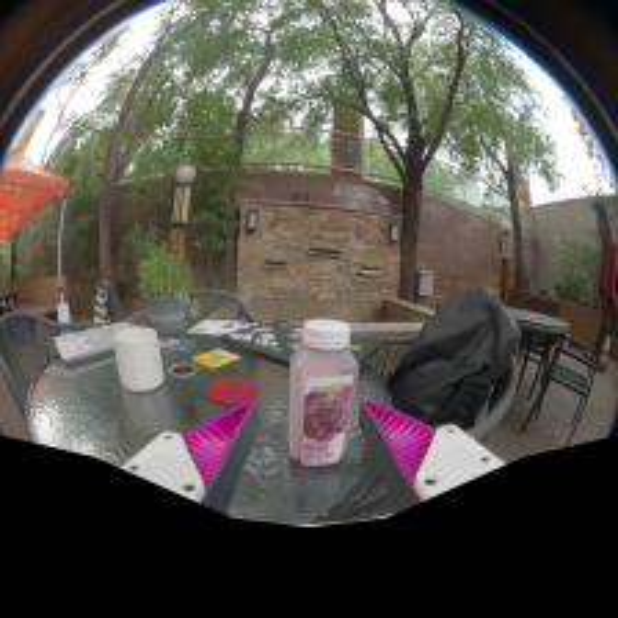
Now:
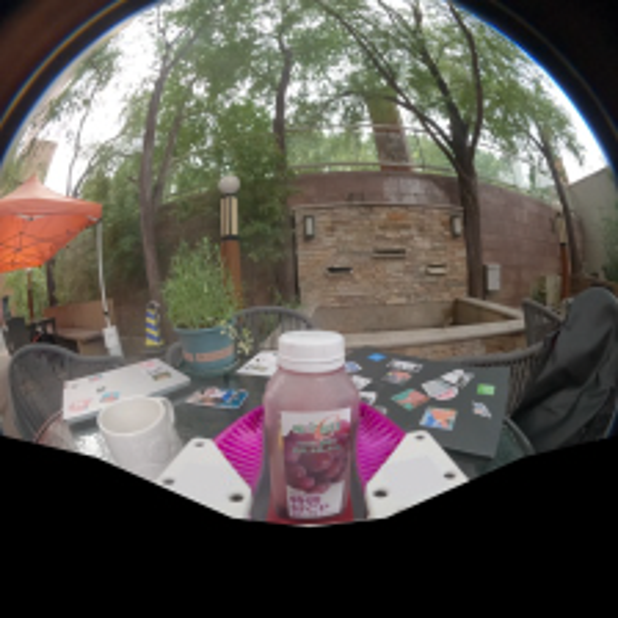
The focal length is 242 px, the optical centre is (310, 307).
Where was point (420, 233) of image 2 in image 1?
[357, 236]
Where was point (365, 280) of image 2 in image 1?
[299, 275]
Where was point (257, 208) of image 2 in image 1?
[208, 199]
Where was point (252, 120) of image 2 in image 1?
[219, 108]
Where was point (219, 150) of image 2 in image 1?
[181, 136]
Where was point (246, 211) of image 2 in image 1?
[197, 200]
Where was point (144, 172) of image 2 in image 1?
[112, 151]
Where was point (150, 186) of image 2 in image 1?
[114, 166]
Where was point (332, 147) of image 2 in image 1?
[289, 145]
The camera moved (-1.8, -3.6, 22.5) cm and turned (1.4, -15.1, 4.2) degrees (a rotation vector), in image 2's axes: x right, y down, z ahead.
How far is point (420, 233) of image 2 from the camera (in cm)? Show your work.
In image 1: (357, 236)
Lens distortion: too large to triangulate
Depth ≈ 295.2 cm
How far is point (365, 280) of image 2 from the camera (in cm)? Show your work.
In image 1: (299, 275)
Lens distortion: small
Corrected for the turn = (299, 275) rotated by (-1.4, 15.1, -4.2) degrees = (361, 279)
Shift in x = 361 - 365 = -4 px, too small to triangulate
Depth ≈ 307.2 cm
